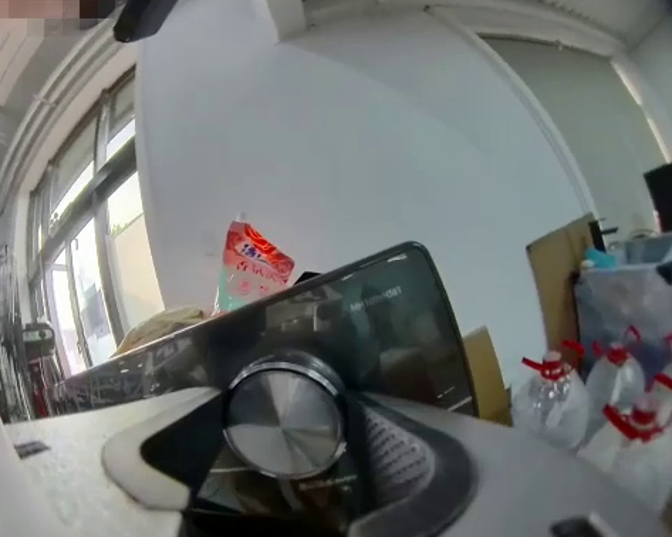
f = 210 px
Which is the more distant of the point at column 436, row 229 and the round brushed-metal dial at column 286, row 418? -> The point at column 436, row 229 lies farther out.
